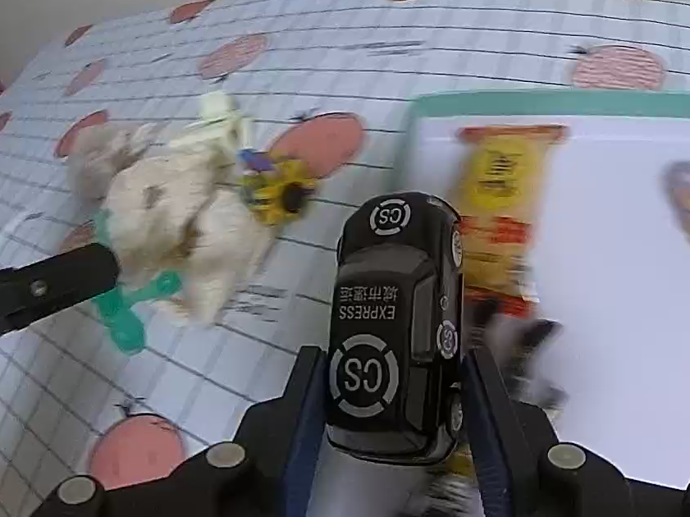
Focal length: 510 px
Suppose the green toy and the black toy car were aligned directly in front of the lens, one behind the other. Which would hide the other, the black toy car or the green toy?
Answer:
the black toy car
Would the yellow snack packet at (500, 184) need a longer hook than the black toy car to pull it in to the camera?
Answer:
yes
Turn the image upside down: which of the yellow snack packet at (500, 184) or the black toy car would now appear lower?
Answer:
the yellow snack packet
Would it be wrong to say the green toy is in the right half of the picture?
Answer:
yes
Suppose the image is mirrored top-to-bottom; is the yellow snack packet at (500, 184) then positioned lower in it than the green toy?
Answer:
yes
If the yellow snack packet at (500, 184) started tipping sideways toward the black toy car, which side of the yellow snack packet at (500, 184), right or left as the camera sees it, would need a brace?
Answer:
left
